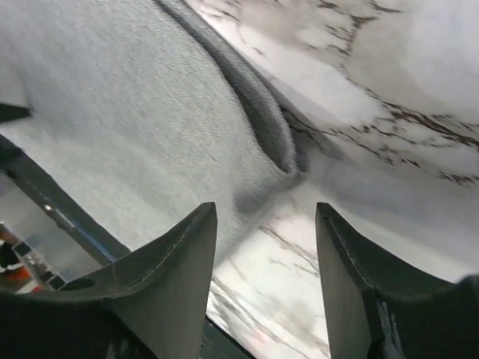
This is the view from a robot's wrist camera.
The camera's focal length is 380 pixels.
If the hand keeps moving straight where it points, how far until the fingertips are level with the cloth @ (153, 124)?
6.3 cm
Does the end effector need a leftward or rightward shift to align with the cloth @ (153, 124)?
left
